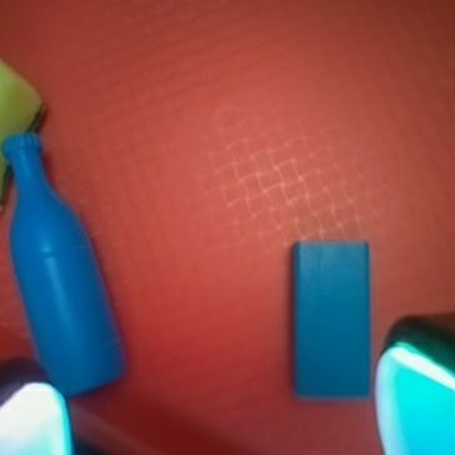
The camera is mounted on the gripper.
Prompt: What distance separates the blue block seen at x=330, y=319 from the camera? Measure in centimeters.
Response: Approximately 17 cm

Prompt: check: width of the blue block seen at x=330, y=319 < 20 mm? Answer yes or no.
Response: No

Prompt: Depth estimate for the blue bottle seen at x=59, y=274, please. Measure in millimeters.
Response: Approximately 164 mm

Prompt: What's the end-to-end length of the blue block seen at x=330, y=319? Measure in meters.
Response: Approximately 0.06 m

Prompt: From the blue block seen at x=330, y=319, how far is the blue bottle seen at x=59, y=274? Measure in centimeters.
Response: Approximately 11 cm

